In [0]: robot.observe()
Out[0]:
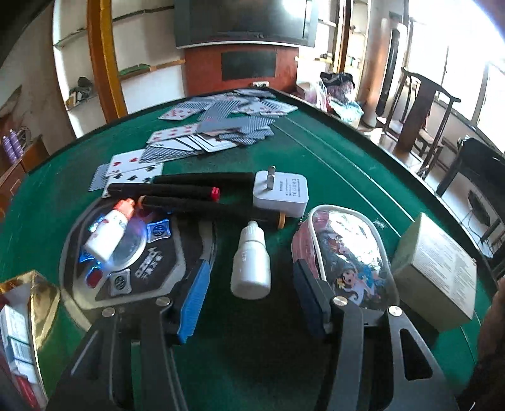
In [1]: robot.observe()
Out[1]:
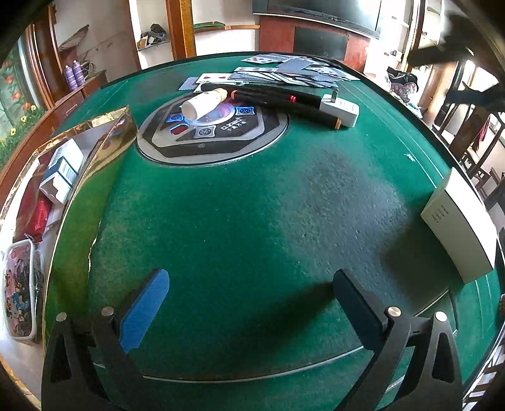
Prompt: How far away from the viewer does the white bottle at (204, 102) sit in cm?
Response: 19.5

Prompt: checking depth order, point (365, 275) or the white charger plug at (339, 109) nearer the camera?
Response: point (365, 275)

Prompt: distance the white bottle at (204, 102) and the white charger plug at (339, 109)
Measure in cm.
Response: 16.0

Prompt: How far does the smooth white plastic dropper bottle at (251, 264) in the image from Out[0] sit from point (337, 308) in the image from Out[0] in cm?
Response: 6.6

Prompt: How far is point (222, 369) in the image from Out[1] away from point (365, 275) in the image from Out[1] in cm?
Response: 10.9

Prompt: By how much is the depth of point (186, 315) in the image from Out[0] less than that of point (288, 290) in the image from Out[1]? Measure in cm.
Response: 4.3

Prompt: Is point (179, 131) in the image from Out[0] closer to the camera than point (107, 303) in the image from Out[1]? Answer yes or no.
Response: no

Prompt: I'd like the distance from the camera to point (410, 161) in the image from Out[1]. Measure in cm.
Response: 18.2

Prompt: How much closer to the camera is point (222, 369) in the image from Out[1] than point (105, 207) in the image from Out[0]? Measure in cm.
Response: 10.4

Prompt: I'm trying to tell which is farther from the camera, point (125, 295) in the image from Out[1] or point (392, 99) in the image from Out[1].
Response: point (392, 99) in the image from Out[1]

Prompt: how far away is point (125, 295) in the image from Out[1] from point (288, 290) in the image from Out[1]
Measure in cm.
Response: 10.9

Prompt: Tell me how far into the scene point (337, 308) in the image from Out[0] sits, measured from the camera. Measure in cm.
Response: 6.8

